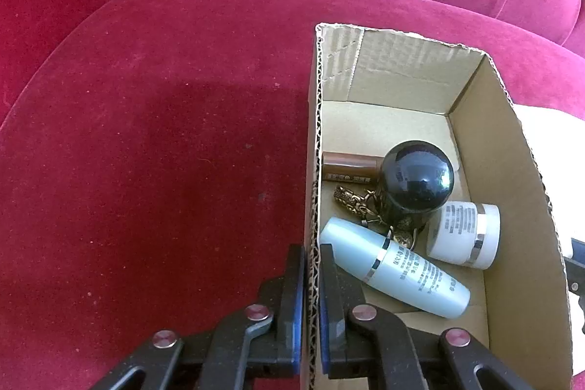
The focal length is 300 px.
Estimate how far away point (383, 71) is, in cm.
18.6
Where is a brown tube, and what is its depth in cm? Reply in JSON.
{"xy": [352, 165], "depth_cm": 16.8}
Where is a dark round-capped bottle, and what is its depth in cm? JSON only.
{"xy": [415, 180], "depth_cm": 12.8}
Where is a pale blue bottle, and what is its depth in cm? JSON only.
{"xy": [403, 274], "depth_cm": 13.3}
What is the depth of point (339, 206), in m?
0.169
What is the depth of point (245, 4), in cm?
28.7
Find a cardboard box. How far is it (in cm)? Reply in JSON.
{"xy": [528, 174], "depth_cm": 12.6}
